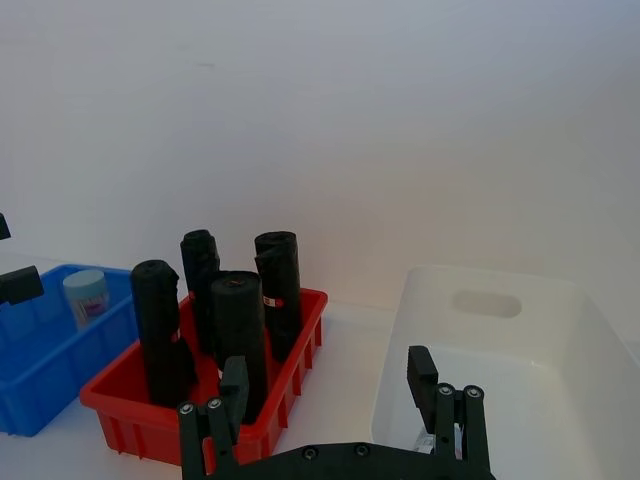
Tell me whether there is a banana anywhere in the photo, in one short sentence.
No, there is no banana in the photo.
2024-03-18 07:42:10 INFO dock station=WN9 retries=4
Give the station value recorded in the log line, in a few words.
WN9
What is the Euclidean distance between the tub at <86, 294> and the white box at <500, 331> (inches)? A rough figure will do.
21
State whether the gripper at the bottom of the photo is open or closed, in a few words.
Open
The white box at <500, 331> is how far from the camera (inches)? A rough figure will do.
19
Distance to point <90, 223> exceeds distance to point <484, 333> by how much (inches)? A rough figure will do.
9
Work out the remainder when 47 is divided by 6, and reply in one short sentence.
The remainder is 5.
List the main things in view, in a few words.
Blue, red and white bins, black rolls, a small lidded container, gripper fingers
